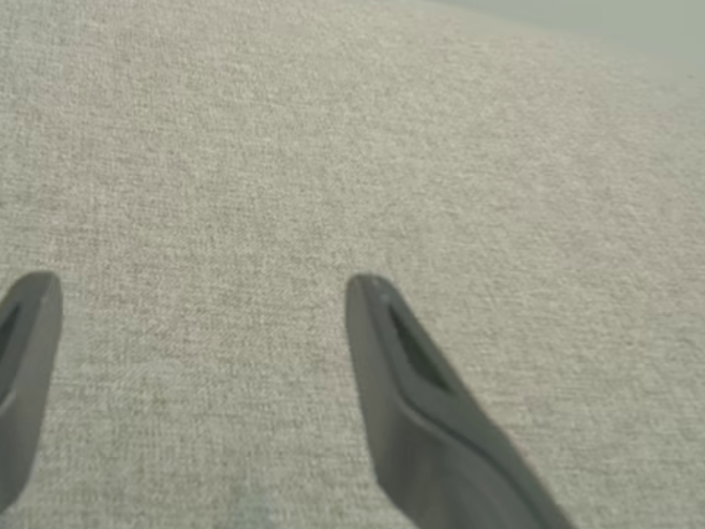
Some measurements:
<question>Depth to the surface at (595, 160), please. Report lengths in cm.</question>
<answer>Approx. 27.4 centimetres.</answer>
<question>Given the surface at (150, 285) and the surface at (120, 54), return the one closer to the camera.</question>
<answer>The surface at (150, 285).</answer>
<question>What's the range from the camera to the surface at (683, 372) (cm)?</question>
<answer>Approx. 20.6 centimetres.</answer>
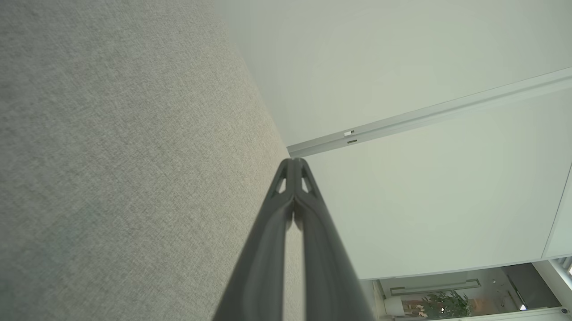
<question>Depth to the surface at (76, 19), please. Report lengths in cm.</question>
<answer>Approx. 13.2 centimetres.</answer>
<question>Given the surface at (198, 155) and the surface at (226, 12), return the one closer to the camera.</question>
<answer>The surface at (198, 155).</answer>
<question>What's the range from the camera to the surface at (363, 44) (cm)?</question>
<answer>Approx. 56.6 centimetres.</answer>
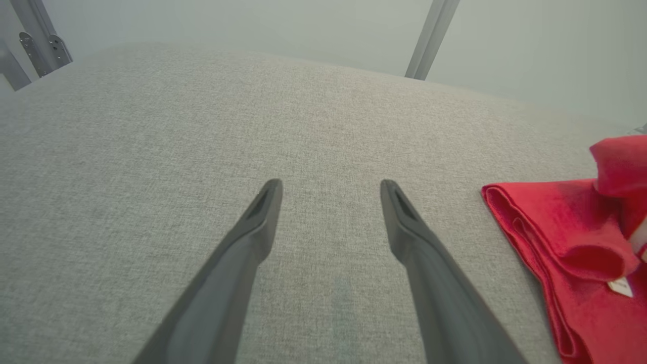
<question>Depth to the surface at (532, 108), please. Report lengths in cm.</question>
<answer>Approx. 36.7 centimetres.</answer>
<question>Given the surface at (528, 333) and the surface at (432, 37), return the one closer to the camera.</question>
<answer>The surface at (528, 333).</answer>
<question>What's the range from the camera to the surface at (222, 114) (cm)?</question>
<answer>Approx. 22.8 centimetres.</answer>
